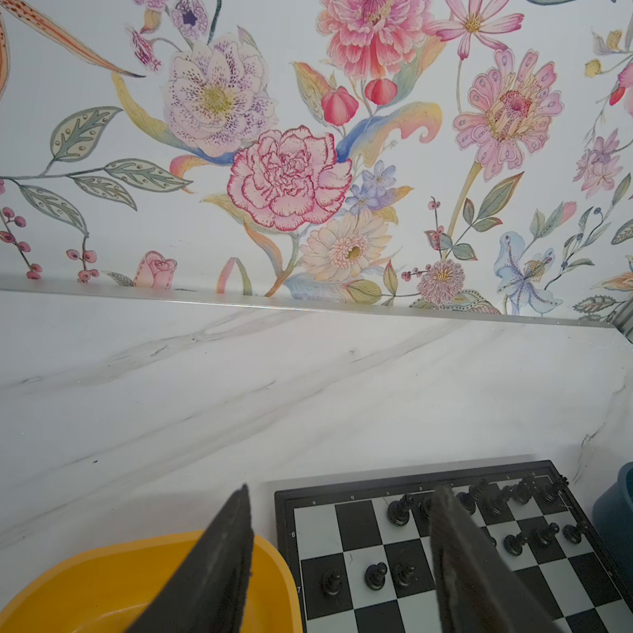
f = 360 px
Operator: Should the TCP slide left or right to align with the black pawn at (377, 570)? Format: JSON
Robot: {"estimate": "right"}
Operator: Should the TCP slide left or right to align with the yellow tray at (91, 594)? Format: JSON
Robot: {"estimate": "left"}
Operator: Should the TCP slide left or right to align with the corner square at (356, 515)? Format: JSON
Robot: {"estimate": "right"}
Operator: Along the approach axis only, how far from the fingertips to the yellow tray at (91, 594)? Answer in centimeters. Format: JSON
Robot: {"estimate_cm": 6.4}
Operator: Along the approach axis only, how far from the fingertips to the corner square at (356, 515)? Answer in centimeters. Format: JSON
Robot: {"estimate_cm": 14.1}
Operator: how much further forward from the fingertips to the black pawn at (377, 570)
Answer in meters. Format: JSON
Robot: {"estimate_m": 0.096}
